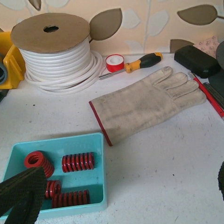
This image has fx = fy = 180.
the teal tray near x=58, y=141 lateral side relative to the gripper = Left.
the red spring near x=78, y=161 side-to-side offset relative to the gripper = Left 0.086 m.
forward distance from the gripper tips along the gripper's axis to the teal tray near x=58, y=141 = 0.165 m.
